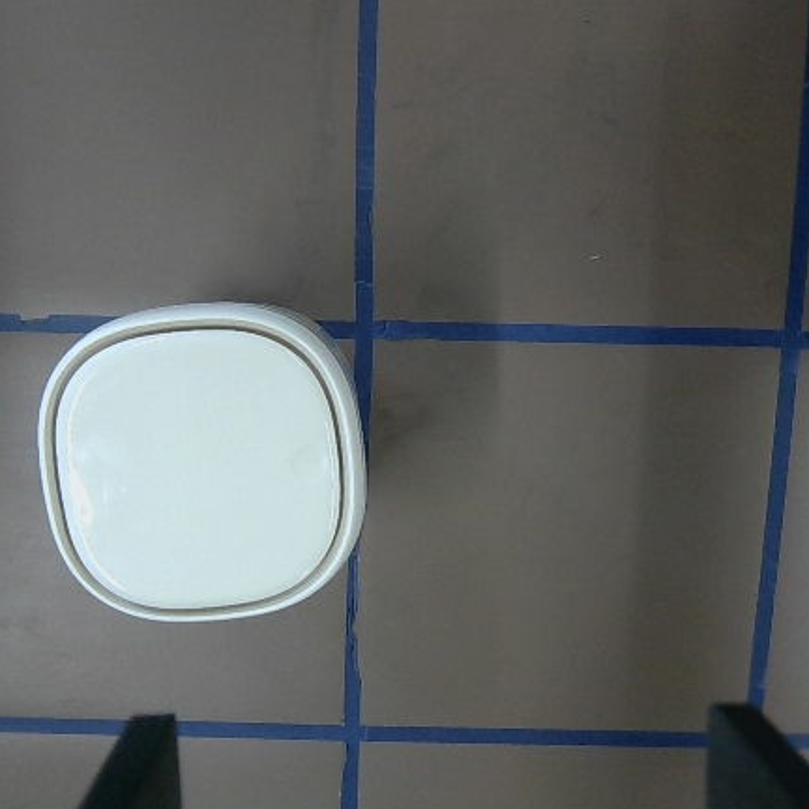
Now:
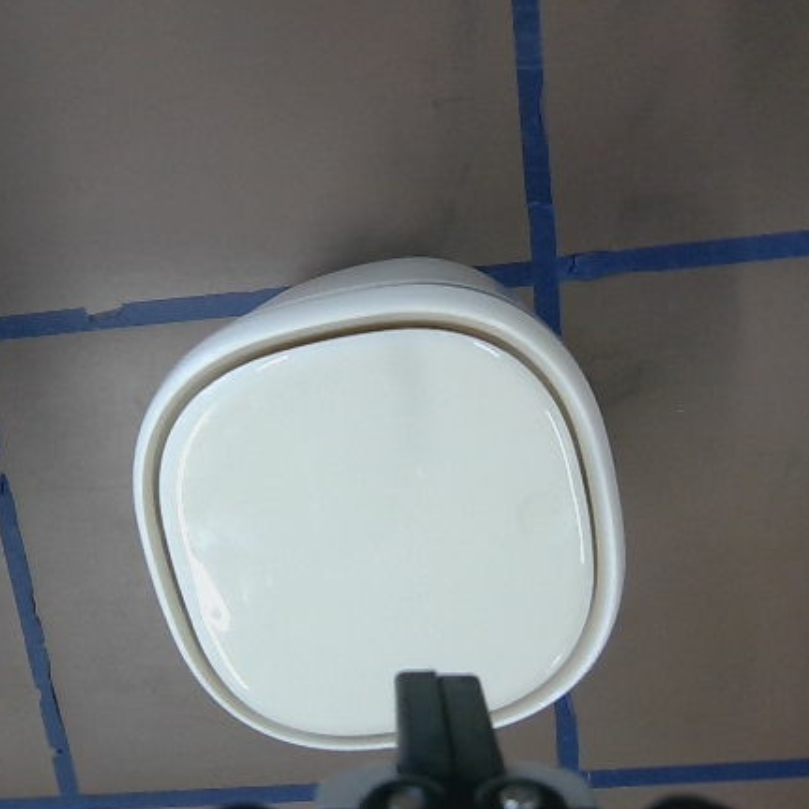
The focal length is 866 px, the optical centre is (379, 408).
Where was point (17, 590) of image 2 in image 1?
out of view
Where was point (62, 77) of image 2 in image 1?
[31, 146]
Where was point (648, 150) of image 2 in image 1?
[441, 255]
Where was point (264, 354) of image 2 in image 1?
[139, 336]
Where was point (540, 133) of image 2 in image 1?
[368, 233]
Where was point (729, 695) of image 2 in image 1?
[477, 671]
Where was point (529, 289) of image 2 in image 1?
[351, 341]
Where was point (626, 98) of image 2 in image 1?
[429, 217]
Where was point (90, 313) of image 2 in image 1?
[23, 318]
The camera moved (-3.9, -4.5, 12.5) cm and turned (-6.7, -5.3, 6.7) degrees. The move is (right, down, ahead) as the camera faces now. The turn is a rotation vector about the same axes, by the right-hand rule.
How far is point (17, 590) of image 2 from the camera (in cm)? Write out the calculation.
Same point in image 1: out of view, so can't triangulate
Depth ≈ 40.0 cm
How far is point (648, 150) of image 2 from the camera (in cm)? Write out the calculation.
Same point in image 1: (441, 255)
Lens distortion: small
Corrected for the turn = (441, 255) rotated by (6.7, 5.3, -6.7) degrees = (500, 135)
Disparity in x = 500 - 648 = -148 px
Pixels from centre = 500 - 379 = 121 px
Depth = (focal length * move right - pixels from centre * move ahead) / disparity = (866 * (-3.9) - 121 * 12.5) / (-148) = (-3377.4 - 1512.5) / (-148) = -4889.9 / (-148) = 33.0 cm
